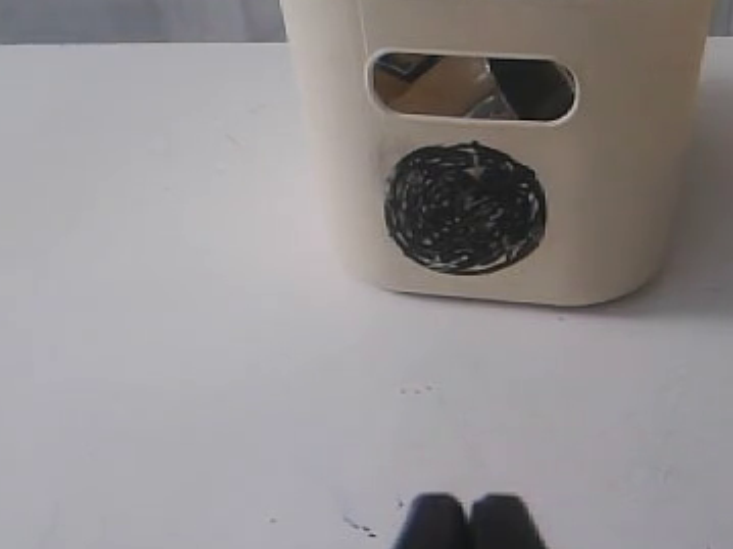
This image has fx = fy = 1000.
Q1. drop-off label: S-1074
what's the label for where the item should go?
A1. S-1074

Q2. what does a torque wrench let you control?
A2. it lets you control how tightly you turn a bolt or nut.

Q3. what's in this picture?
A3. a cream plastic bin with a slot and a scribbled black circle on its side sits on a white surface, with two dark gripper tips at the bottom edge.

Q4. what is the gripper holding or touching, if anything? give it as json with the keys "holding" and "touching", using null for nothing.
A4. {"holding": null, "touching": null}

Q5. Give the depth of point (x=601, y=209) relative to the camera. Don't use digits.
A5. Thirty-nine centimetres.

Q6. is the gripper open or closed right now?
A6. it looks closed, with its two dark fingers right next to each other.

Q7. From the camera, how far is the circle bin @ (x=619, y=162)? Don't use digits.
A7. Thirty-eight centimetres.

